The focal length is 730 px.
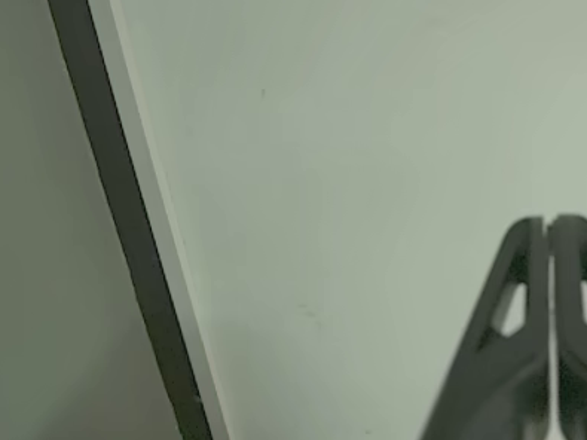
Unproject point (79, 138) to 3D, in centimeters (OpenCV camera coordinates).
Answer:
(-21.3, -8.7, 85.6)

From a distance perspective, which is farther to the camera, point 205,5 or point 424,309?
point 424,309

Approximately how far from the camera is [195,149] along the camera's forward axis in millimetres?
836

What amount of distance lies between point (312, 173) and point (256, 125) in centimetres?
7.5

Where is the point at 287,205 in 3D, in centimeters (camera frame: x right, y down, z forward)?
(-0.4, -1.6, 83.9)

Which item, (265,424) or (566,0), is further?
(265,424)

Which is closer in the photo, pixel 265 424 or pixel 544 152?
pixel 544 152

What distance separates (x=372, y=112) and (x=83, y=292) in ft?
1.206

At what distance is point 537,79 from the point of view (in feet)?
2.207

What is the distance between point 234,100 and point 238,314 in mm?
281

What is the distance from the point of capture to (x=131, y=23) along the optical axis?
2.567ft

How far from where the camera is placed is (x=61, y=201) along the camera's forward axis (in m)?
0.840

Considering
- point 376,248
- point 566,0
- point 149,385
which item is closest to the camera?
point 566,0

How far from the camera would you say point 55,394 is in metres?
0.846

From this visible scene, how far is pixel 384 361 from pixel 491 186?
0.284 meters

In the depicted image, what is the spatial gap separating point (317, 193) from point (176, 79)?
18.2 cm

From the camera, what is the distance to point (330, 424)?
0.998 metres

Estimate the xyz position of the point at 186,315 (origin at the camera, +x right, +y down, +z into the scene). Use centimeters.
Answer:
(-11.9, 11.3, 95.0)

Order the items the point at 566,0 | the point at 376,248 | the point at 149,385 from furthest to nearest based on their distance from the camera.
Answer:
the point at 149,385, the point at 376,248, the point at 566,0

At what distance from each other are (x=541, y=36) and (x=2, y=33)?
1.610ft

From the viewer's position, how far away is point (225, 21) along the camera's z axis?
747mm

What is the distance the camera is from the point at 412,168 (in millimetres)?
767

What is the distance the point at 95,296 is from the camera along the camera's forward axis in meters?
0.903
